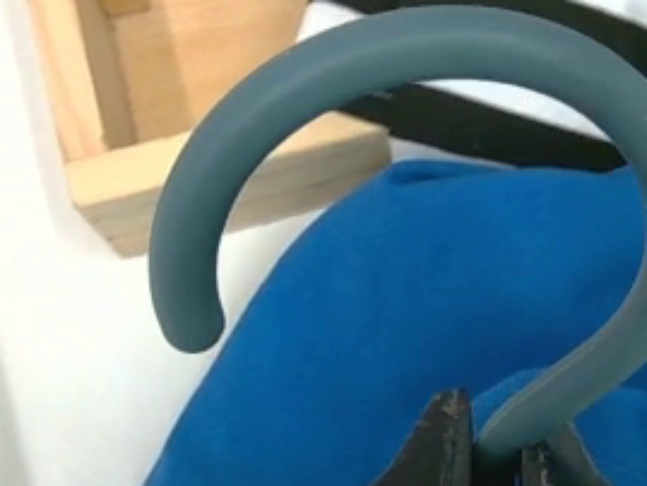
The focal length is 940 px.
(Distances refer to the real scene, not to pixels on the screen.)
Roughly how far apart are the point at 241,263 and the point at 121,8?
109 mm

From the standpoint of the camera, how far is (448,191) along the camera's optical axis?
0.279 metres

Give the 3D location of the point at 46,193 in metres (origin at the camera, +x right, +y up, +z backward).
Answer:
(-0.098, 0.017, -0.363)

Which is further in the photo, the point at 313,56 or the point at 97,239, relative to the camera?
the point at 97,239

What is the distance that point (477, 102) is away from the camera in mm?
292

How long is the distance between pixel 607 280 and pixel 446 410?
0.482 feet

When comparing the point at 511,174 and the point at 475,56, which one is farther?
the point at 511,174

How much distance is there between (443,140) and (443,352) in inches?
2.65

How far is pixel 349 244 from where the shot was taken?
289 millimetres

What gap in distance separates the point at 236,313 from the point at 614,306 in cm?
13.7

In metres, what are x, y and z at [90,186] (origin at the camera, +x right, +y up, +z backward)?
(-0.069, 0.017, -0.305)

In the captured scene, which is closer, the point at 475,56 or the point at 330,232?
the point at 475,56

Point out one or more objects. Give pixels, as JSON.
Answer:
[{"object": "hanger", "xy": [434, 34]}]

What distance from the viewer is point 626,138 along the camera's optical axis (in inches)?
3.58

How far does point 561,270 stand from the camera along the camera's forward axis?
0.267m

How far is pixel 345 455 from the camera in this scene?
27.9cm

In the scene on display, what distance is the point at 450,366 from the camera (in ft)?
0.906

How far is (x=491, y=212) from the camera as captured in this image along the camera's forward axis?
0.902ft
